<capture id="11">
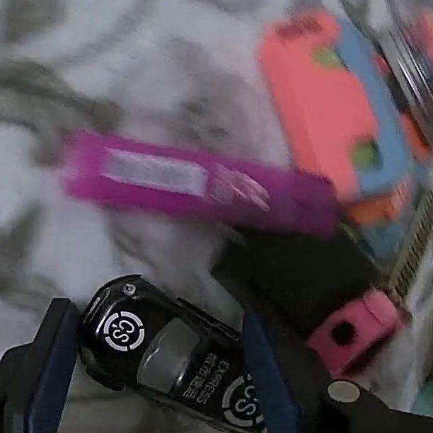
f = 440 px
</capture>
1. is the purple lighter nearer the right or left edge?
left
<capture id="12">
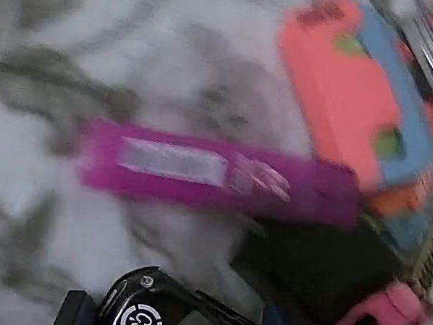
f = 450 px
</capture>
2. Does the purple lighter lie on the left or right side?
left
